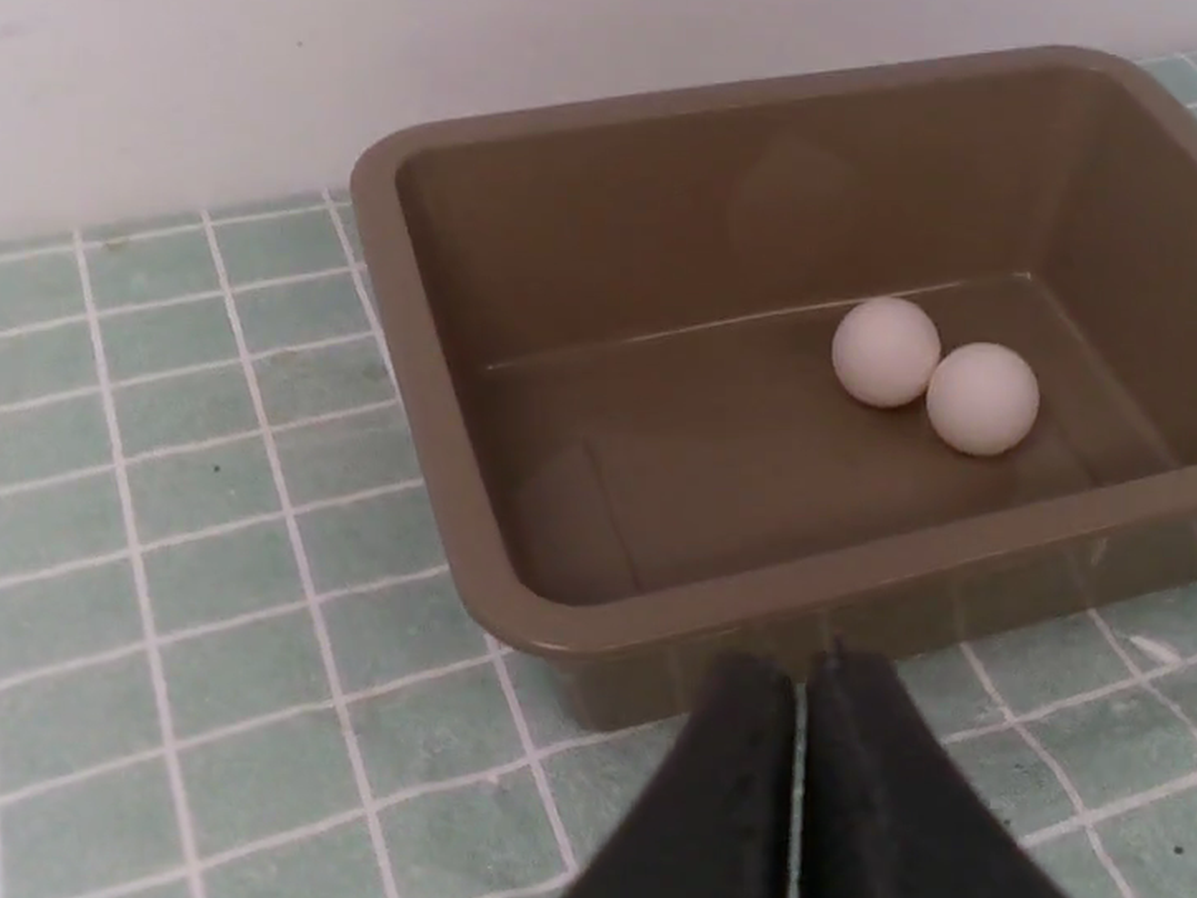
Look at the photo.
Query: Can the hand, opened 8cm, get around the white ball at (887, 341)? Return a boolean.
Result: true
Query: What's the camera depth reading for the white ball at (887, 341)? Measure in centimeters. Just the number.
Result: 53.1
